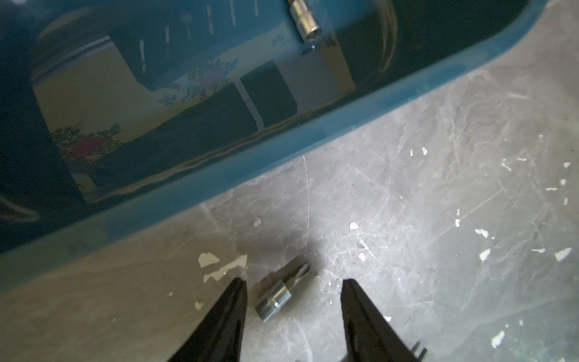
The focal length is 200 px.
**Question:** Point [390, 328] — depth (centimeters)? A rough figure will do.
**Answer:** 7 centimeters

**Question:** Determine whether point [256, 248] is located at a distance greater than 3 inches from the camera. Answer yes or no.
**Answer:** yes

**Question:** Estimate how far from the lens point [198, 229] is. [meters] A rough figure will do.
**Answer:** 0.10 meters

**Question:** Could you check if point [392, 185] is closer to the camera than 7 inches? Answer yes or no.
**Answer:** yes

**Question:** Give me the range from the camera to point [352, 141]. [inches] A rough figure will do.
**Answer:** 5 inches

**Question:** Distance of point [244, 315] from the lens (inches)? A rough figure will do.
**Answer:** 4 inches

